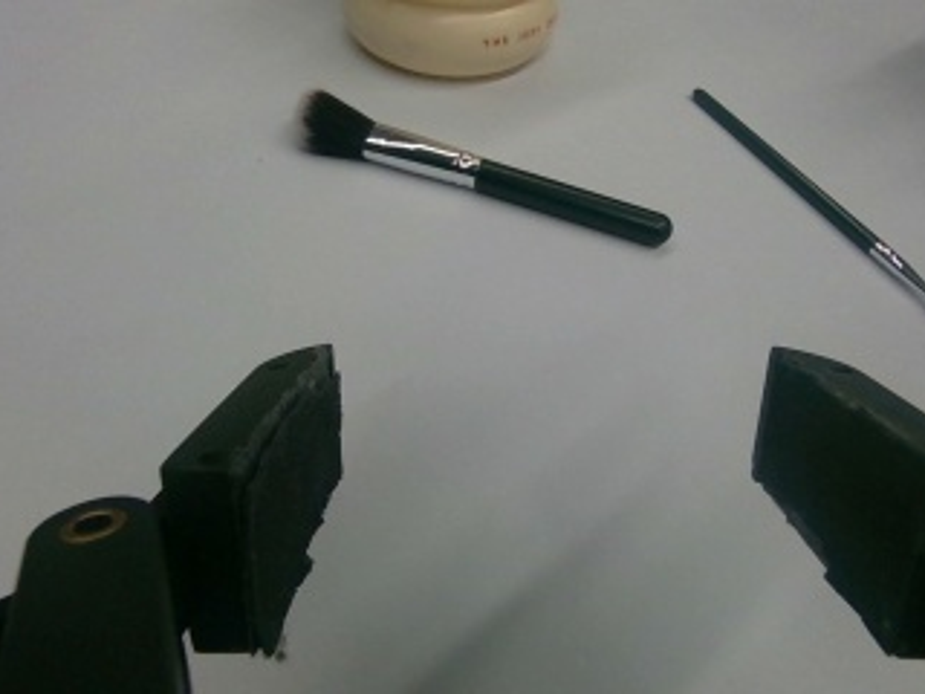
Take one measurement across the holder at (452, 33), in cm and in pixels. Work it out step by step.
Real size ≈ 8.7 cm
Opposite edges: (356, 40), (547, 40)
Size in the image = 547 - 356 = 191 px
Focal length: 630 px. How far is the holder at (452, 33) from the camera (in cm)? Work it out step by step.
Depth = focal length * real size / size in the image = 630 * 8.7 / 191 = 28.7 cm
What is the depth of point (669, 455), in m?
0.180
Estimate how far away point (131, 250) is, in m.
0.209
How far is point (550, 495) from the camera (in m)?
0.170
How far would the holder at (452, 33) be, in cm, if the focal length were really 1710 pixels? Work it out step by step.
Depth = focal length * real size / size in the image = 1710 * 8.7 / 191 = 77.9 cm
